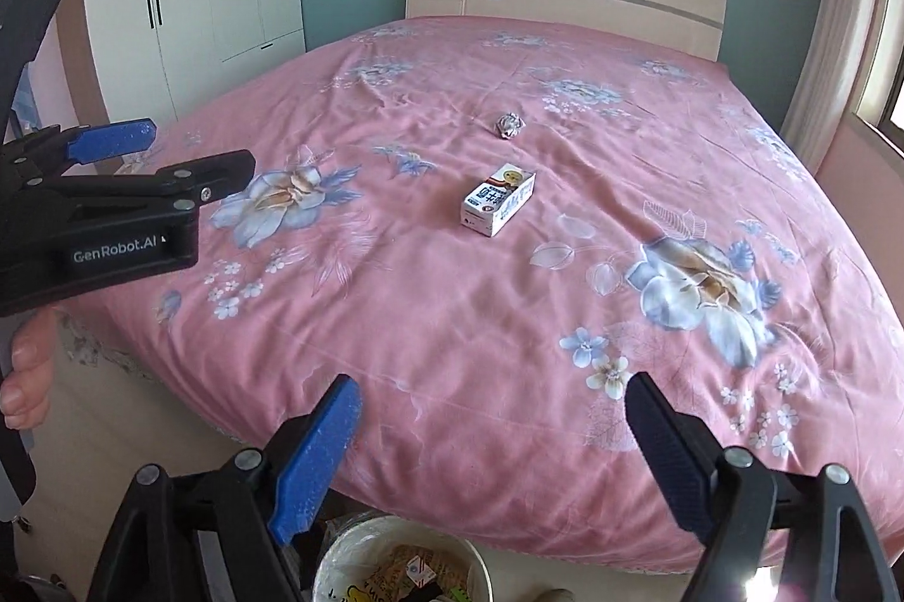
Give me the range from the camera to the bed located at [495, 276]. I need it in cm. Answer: Around 42.1 centimetres.
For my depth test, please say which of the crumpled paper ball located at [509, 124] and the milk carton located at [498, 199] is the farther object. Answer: It would be the crumpled paper ball.
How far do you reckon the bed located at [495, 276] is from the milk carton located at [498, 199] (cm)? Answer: Looks like 11.4 centimetres.
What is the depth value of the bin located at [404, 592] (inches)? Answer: Roughly 20.8 inches from the viewpoint.
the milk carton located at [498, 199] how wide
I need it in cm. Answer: Around 6.0 centimetres, I'd say.
